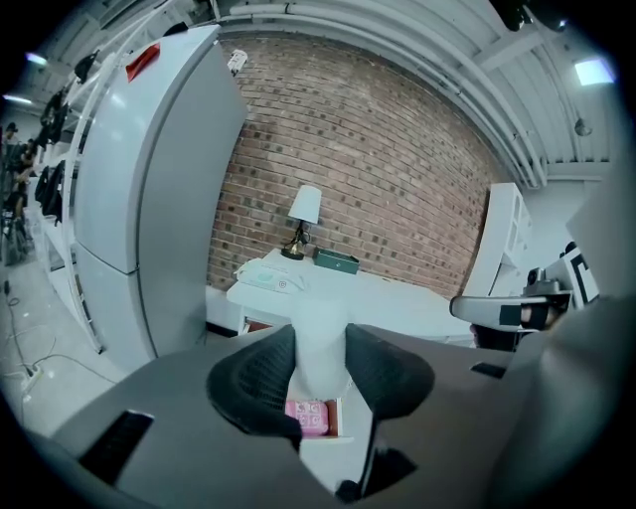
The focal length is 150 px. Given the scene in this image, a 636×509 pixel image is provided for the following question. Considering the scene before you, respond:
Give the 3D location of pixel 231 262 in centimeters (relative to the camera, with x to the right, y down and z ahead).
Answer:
(-57.5, 6.7, 92.8)

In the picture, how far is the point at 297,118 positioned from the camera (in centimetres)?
77.2

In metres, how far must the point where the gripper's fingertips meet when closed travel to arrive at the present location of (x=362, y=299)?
0.469

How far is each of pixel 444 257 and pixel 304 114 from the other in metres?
1.591

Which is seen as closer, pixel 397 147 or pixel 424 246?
pixel 397 147

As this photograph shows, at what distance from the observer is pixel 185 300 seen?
64.5cm

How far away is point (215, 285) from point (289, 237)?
0.650 m

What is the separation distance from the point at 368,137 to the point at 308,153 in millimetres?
434

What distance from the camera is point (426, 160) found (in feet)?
2.998

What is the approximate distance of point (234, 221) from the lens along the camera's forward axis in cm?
87.3

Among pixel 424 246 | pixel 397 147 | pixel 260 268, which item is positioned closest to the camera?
pixel 260 268

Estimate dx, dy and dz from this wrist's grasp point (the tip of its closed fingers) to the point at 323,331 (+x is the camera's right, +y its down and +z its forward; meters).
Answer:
(-0.004, -0.004, -0.022)

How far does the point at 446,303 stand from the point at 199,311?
1.672 metres

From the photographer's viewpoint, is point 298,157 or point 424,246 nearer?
point 298,157

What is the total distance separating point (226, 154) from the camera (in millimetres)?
667

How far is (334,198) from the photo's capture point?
0.909m

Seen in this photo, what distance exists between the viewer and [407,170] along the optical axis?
3.013 ft

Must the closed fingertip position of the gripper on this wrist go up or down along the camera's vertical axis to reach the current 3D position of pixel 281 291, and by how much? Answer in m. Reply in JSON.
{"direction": "down", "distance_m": 0.058}

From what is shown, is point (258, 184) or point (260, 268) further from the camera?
point (258, 184)

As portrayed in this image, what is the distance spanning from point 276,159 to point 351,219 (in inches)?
23.78

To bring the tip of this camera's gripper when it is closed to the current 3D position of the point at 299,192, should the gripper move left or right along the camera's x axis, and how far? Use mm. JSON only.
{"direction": "left", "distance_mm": 98}

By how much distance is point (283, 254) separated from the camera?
0.816 m

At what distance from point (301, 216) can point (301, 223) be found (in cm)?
7.3

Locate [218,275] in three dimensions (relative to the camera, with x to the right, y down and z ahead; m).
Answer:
(-0.689, 0.161, 0.935)

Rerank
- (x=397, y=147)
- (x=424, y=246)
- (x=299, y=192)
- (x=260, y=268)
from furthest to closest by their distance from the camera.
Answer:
(x=424, y=246) → (x=397, y=147) → (x=299, y=192) → (x=260, y=268)

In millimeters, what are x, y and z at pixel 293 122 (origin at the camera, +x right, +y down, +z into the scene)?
(-147, -835, 776)

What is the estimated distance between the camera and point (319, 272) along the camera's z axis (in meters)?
0.708
